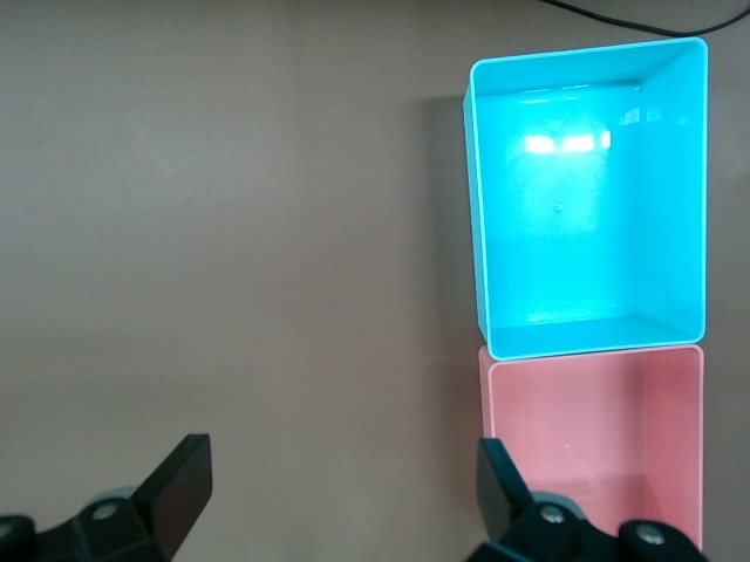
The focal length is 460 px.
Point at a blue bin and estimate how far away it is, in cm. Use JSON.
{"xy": [587, 139], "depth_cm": 57.0}
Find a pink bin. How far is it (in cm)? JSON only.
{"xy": [600, 430], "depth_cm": 62.3}
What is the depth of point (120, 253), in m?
0.60
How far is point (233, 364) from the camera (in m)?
0.61
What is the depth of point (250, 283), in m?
0.60
